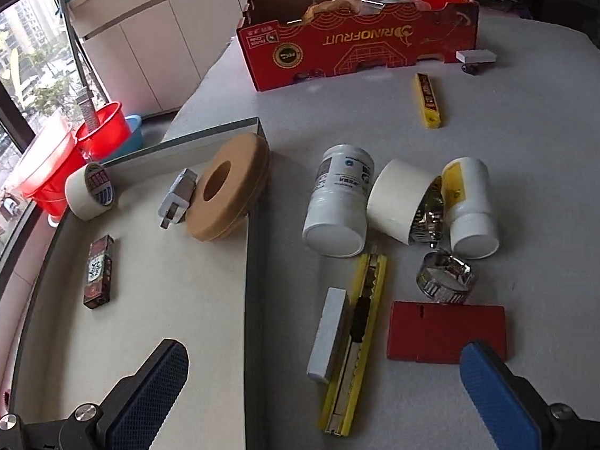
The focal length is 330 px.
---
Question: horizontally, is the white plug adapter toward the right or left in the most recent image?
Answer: left

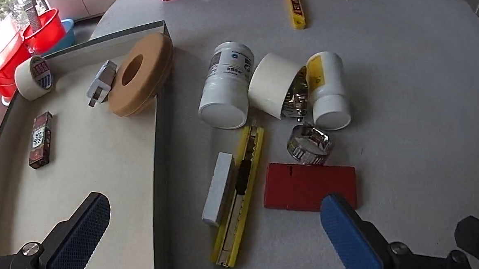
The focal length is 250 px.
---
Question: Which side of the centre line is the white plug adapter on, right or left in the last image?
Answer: left

